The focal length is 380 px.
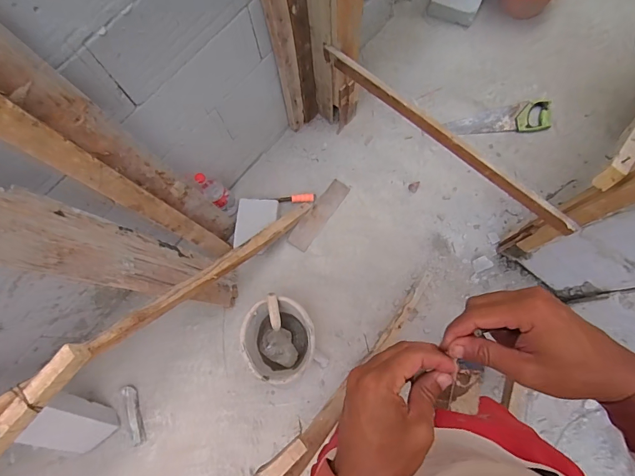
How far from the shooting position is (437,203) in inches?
56.27

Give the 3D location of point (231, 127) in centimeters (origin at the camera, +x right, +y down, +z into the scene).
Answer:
(-28.0, -36.2, 122.8)

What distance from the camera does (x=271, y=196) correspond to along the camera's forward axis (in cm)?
142.4

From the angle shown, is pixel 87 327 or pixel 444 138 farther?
pixel 87 327

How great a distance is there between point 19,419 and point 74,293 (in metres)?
0.554

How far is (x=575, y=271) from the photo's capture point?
1124 mm

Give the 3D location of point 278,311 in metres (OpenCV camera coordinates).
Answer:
(-0.124, 0.233, 1.190)

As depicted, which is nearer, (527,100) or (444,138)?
(444,138)

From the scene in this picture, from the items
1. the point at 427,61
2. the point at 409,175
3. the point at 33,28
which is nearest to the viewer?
the point at 33,28

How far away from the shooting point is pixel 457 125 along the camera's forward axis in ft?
4.900

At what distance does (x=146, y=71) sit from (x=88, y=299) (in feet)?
2.524

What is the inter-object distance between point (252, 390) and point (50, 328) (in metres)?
0.651

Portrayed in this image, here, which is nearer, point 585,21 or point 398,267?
point 398,267

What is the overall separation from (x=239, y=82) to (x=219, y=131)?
0.546 ft

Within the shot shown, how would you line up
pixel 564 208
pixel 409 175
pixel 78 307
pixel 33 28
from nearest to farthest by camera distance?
pixel 33 28 < pixel 564 208 < pixel 78 307 < pixel 409 175

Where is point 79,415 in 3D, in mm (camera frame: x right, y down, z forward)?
(-744, 557, 1176)

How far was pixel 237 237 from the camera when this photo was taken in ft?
4.450

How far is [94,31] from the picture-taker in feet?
2.271

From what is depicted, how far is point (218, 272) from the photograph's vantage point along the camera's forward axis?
1.041 meters

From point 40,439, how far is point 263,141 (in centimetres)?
118.1

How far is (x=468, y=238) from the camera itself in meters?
1.378

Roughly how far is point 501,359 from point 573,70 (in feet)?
5.231

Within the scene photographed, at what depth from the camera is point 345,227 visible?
1.411 m
